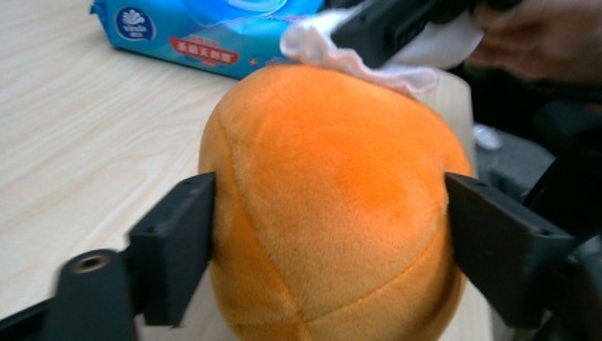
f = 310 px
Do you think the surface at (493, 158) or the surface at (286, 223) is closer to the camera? The surface at (286, 223)
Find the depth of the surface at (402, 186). 3.1 inches
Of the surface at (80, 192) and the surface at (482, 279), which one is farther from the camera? The surface at (80, 192)
